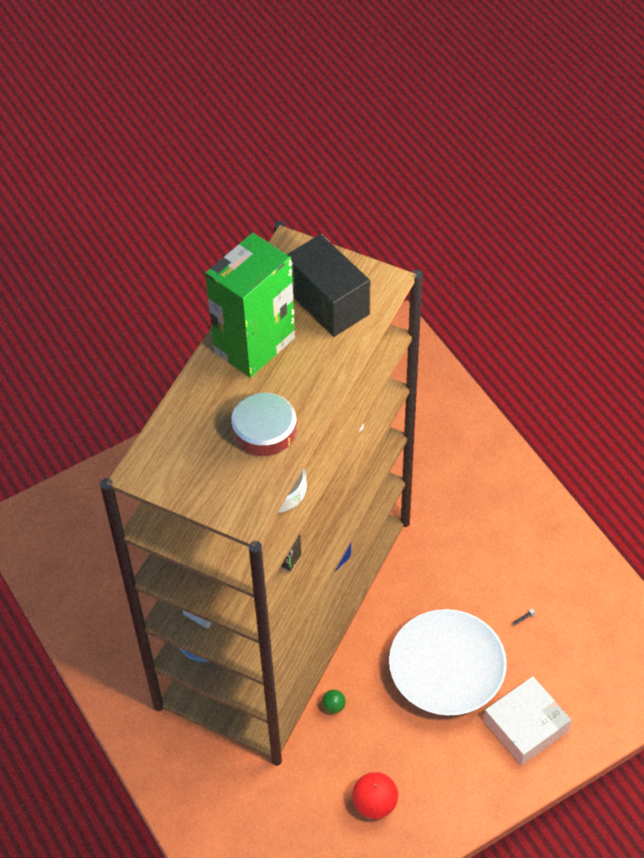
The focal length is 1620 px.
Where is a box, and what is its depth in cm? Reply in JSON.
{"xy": [329, 285], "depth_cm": 220.7}
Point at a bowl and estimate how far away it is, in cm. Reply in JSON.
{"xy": [448, 662], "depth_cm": 271.3}
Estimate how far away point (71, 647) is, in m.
2.746
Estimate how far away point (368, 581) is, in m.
2.797
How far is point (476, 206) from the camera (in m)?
4.164
